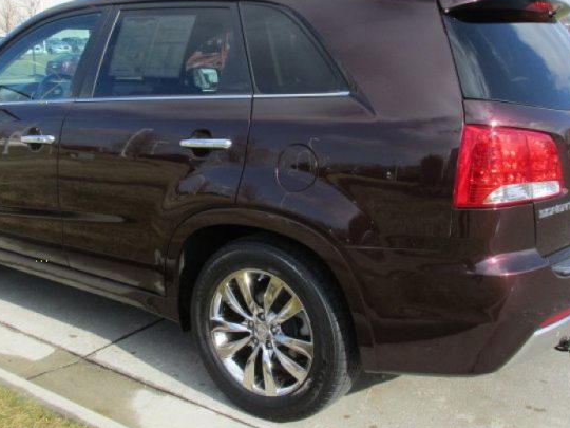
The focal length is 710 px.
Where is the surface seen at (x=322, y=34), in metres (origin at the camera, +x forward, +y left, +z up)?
(3.01, -0.16, 0.76)

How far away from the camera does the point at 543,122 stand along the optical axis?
277 cm

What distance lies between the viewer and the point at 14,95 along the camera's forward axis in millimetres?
4173

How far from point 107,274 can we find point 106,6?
1446mm

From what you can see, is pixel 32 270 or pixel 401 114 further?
pixel 32 270

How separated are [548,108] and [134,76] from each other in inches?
77.9

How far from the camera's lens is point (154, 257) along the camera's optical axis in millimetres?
3459

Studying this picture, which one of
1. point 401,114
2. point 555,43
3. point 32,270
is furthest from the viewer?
point 32,270

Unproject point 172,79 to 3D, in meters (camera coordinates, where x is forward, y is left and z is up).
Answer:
(3.45, 0.55, 0.66)

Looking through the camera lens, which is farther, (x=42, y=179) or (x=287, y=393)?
(x=42, y=179)

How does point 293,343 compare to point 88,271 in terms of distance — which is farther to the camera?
point 88,271

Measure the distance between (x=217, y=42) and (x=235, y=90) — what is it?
302 mm

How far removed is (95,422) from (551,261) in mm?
1995

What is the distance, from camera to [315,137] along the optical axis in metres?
2.88

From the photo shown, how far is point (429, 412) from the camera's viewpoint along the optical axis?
11.1 ft

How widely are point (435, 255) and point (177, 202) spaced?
48.0 inches

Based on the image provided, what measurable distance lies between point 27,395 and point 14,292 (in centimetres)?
181

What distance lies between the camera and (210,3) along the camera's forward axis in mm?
3376

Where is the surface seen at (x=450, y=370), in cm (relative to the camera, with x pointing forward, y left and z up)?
(283, -65, -61)

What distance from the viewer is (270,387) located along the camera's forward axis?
10.6 ft

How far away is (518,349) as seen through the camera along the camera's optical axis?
2762mm

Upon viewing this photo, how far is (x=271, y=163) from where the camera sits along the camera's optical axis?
2970 mm

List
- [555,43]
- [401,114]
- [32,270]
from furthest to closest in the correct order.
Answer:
[32,270], [555,43], [401,114]
